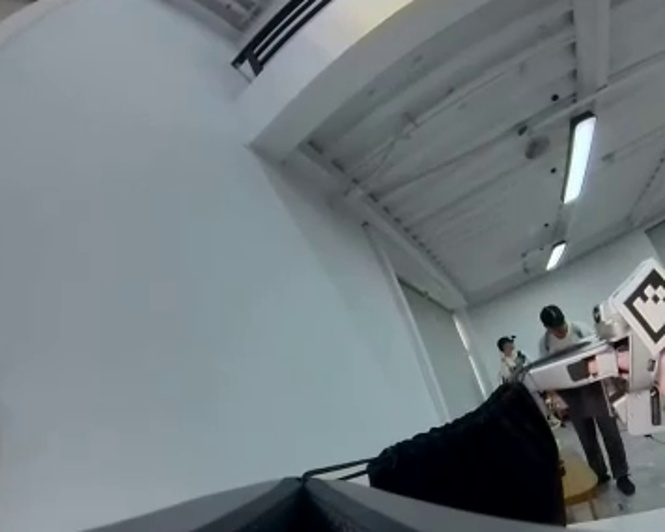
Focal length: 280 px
How far is the spot at (335, 318) from me, looking through this camera? A rough figure will do. Tell me briefly.
111 cm or so.

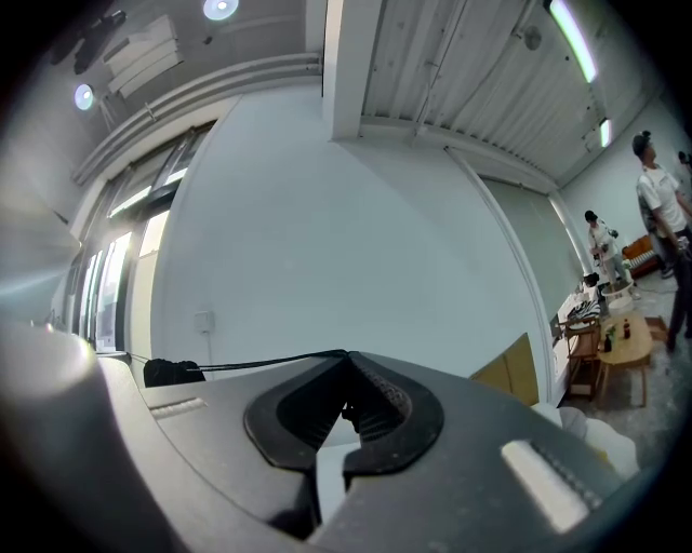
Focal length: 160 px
How far is the spot at (401, 217) from me, looking through this camera? A rough figure will do. Tell me briefly.
84 cm or so.

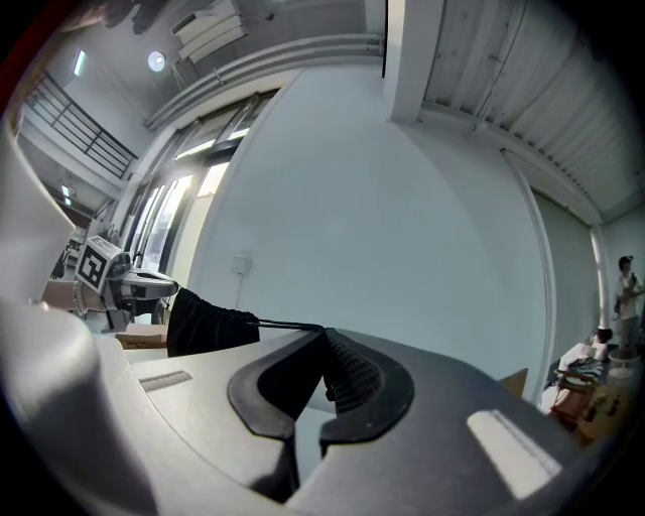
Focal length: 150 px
How far is the spot at (410, 332) from me, looking through this camera? A rough figure will do. Tell me briefly.
53 cm or so.

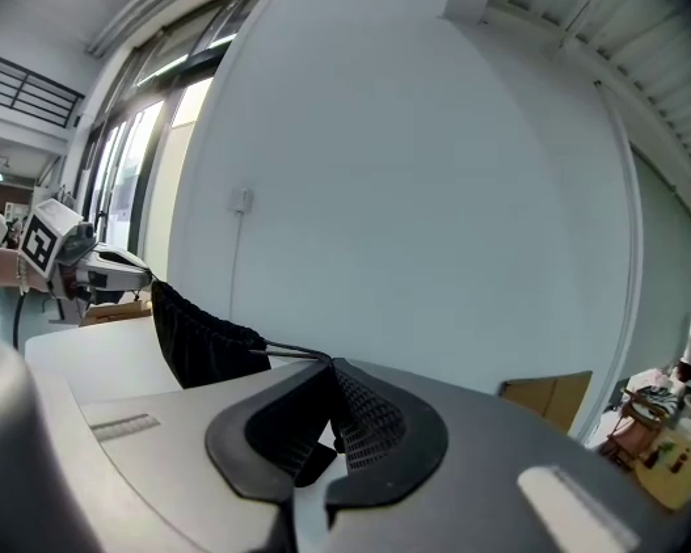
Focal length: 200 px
How far is the spot at (262, 388) from me, looking through this camera? A rough figure will do. Tell me briefly.
7 cm or so.

